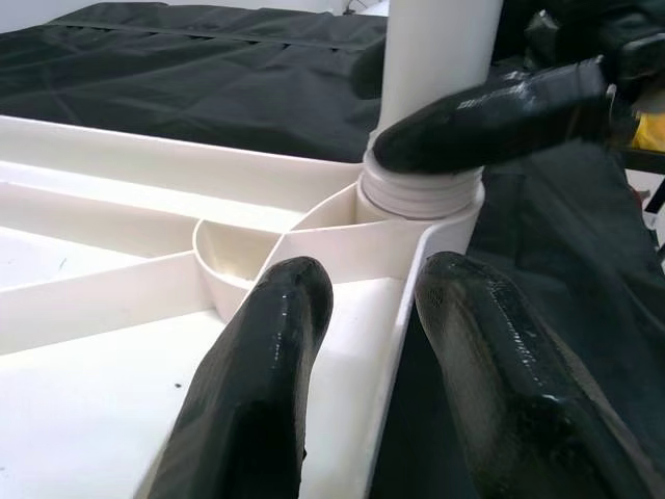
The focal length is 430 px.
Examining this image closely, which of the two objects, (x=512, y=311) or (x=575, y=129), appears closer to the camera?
(x=512, y=311)

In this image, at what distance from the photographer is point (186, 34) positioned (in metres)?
0.494

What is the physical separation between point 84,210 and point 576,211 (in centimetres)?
26.3

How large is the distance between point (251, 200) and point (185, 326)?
0.076 meters

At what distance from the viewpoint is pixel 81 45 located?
48.2 centimetres

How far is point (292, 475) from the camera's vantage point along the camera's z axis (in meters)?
0.063

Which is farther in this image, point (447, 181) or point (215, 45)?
point (215, 45)

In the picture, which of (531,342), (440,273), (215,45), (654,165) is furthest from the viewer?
(654,165)

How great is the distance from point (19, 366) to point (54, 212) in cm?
8.7

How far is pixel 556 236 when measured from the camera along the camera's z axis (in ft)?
0.718

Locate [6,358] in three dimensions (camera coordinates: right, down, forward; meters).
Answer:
(-0.139, 0.045, 0.175)

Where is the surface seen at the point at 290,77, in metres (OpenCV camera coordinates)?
(-0.042, -0.162, 0.387)

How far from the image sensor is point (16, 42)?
0.495 metres

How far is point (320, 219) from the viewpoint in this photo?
0.188 metres

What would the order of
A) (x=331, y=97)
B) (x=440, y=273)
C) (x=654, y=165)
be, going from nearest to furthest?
(x=440, y=273) → (x=331, y=97) → (x=654, y=165)

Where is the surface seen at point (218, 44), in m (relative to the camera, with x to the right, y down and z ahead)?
(-0.131, -0.233, 0.464)

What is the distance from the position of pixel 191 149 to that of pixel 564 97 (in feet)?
0.588

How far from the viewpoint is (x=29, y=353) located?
0.579ft

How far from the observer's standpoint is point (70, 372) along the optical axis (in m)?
0.171

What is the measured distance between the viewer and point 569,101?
4.82 inches

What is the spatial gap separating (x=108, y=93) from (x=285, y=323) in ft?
1.332

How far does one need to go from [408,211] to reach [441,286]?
0.085 m

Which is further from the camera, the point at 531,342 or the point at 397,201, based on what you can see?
the point at 397,201
